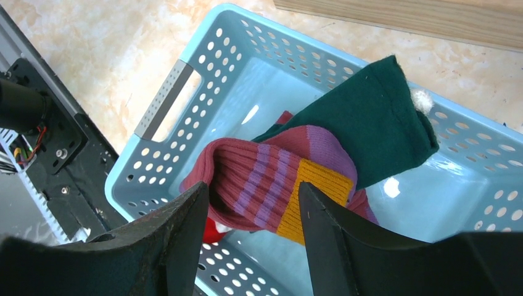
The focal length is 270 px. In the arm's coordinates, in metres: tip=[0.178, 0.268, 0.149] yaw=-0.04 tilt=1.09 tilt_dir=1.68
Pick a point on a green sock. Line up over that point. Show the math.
Green sock: pixel (366, 111)
Spot straight below the gripper: (277, 191)
Gap right in the image ≈ 0.068 m
Gap up in the image ≈ 0.058 m
Image right, in the arm's axes = (cos(yaw), sin(yaw)) = (cos(-0.04), sin(-0.04)) = (0.999, -0.040)
Image up, in the arm's axes = (-sin(yaw), cos(yaw)) = (0.040, 0.999)
Move = gap right × image right + gap up × image up = 0.068 × (0.999, -0.040) + 0.058 × (0.040, 0.999) = (0.070, 0.055) m
Goal = tip + move = (0.178, 0.268) + (0.070, 0.055) = (0.248, 0.323) m
Distance to move = √(0.070² + 0.055²) = 0.089 m
Already lined up (within 0.02 m)? 0.089 ≥ 0.02, so no
